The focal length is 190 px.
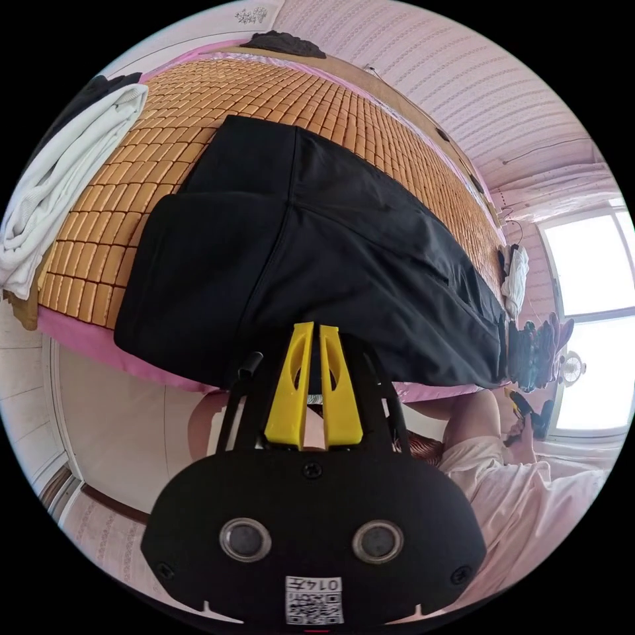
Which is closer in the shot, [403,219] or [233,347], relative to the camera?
[233,347]

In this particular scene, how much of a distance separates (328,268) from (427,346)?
0.644 ft

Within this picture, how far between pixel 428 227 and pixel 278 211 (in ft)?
0.94

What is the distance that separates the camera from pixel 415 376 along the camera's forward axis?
26.6cm

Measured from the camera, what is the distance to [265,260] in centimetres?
17.3

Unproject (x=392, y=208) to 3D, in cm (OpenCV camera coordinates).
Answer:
(12.2, -19.3, 26.2)

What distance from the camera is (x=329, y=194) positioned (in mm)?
212

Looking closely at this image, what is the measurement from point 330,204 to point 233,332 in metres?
0.19

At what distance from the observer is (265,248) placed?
0.565ft

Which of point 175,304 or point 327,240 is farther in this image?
point 327,240

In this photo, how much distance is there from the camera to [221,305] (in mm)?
163

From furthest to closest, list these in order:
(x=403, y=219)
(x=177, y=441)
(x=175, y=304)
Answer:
(x=177, y=441)
(x=403, y=219)
(x=175, y=304)

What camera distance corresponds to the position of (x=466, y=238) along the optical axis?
1.555 feet

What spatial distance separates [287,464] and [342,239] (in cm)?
21.9

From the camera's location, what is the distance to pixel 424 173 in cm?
40.2

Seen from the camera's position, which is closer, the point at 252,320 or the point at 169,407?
the point at 252,320

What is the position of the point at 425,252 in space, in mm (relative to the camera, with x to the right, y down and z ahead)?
(180, -122, 273)

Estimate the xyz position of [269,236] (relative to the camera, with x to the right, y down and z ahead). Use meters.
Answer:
(-0.052, -0.089, 0.174)

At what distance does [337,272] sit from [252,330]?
112 mm

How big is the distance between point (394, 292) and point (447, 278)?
16.2 centimetres

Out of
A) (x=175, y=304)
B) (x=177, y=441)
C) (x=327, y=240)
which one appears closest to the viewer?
(x=175, y=304)

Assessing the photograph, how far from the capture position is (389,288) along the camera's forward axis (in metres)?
0.24

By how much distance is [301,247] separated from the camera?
7.42 inches
